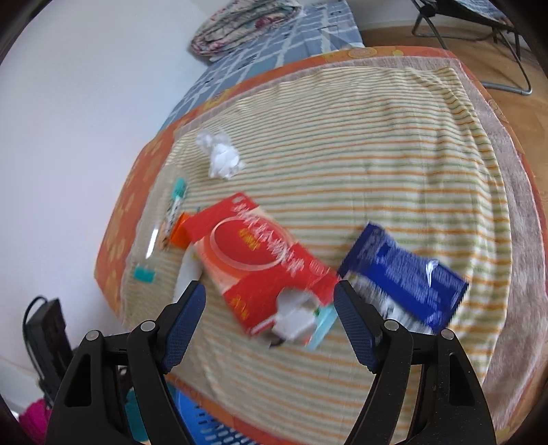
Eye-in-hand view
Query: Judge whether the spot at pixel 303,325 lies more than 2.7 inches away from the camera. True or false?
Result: True
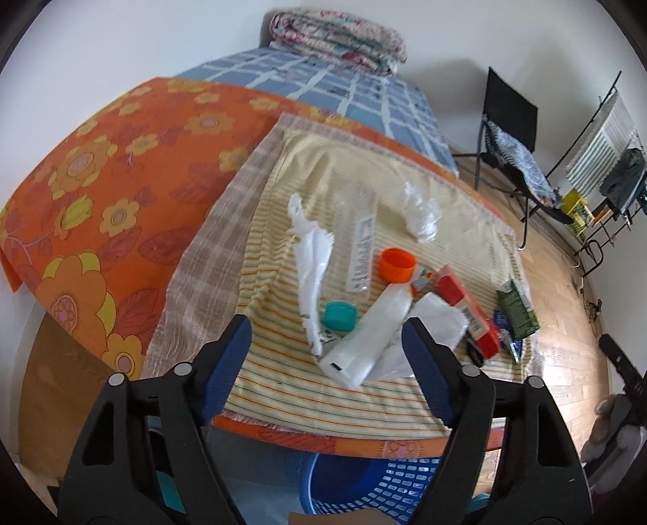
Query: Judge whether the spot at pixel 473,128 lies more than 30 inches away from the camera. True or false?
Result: True
